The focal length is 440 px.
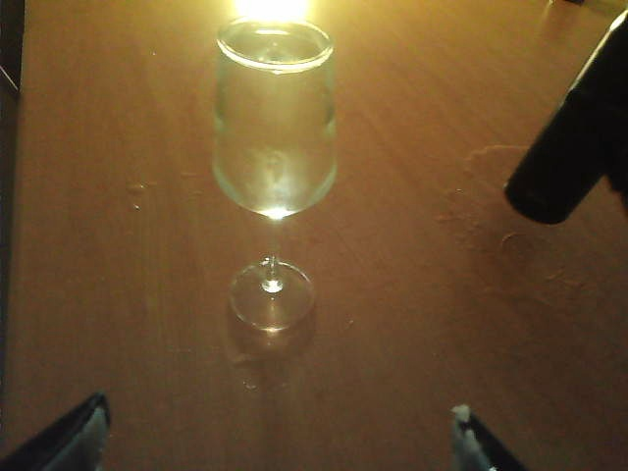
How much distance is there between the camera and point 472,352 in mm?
363

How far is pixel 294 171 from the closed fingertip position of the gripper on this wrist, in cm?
16.7

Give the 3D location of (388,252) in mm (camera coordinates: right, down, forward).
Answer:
(63, 15, 426)

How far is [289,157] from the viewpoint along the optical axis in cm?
23.8

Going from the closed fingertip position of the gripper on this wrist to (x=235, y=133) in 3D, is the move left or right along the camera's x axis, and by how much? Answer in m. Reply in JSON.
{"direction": "left", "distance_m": 0.036}

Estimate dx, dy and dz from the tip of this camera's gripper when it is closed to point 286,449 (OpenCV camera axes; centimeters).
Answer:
(-1.5, 10.7, 20.9)

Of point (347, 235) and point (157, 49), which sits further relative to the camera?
point (157, 49)

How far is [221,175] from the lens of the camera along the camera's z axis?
260mm

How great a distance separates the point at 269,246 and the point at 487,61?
0.506m

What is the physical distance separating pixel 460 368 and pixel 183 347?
21.8 centimetres

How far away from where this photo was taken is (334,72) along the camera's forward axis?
2.113 feet

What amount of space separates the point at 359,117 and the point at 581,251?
299 millimetres

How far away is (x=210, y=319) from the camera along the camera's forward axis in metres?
0.365

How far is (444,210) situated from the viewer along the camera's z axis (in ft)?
1.546

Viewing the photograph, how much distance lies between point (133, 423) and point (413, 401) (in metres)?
0.199

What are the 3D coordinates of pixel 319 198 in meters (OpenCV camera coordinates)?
(-0.002, -0.023, 0.271)

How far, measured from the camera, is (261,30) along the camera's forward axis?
0.758ft

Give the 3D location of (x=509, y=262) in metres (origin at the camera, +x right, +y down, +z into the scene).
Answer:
(0.180, 0.025, 0.430)

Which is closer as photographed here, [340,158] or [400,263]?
[400,263]

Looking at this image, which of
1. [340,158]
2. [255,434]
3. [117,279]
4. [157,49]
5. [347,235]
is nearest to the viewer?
[255,434]

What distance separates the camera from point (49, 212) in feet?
1.399

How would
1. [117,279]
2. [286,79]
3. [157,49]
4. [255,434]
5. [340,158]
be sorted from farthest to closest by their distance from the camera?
[157,49] → [340,158] → [117,279] → [255,434] → [286,79]

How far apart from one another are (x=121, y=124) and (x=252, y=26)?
355mm

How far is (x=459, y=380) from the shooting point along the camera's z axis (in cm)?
34.7

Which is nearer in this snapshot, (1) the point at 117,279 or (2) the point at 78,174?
(1) the point at 117,279

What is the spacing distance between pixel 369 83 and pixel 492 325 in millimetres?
392

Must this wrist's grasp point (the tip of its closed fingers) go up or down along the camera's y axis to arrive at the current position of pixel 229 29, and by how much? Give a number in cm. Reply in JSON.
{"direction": "up", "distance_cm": 14.2}
